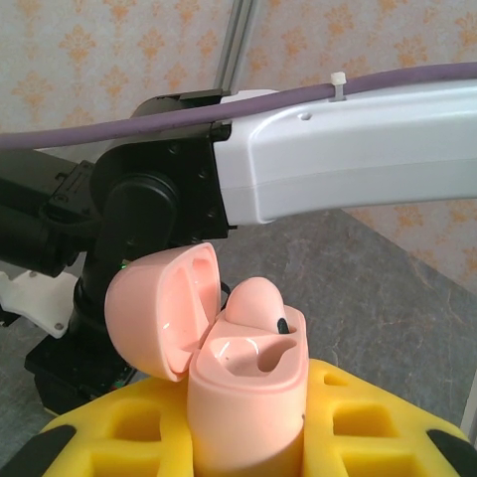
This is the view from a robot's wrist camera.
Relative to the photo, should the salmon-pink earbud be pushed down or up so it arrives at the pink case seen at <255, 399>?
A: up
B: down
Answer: B
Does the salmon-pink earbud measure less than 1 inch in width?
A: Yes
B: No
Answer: A
